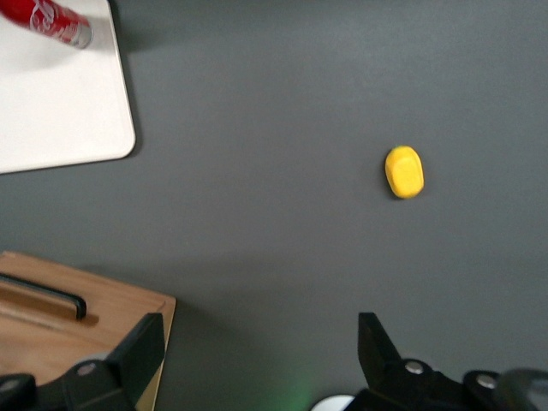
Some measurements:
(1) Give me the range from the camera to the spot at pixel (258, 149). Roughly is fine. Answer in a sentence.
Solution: As far as I can tell, the spot at pixel (258, 149) is 545 millimeters from the camera.
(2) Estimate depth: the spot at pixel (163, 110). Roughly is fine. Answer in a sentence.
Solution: The depth of the spot at pixel (163, 110) is 545 millimeters.
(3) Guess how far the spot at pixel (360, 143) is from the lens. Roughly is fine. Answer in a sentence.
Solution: The distance from the camera to the spot at pixel (360, 143) comes out to 531 millimeters.
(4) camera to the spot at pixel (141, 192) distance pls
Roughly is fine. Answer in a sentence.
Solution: The spot at pixel (141, 192) lies at roughly 575 millimeters from the camera.
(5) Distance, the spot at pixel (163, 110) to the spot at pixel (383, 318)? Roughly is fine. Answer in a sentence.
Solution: The distance from the spot at pixel (163, 110) to the spot at pixel (383, 318) is 522 millimeters.
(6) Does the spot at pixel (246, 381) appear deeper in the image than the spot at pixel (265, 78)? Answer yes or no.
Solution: yes
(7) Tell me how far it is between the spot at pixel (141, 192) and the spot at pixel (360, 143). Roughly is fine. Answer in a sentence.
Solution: The spot at pixel (141, 192) and the spot at pixel (360, 143) are 381 millimeters apart.
